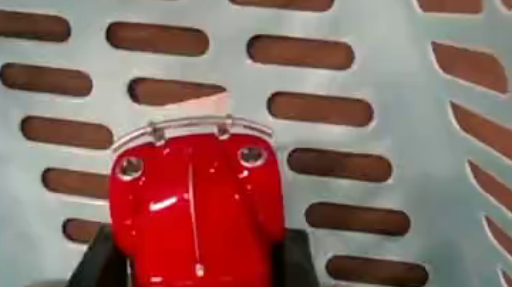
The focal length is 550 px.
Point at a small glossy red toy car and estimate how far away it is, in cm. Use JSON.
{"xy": [195, 188], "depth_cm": 13.2}
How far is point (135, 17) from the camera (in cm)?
20.1
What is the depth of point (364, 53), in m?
0.193
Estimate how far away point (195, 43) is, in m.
0.200
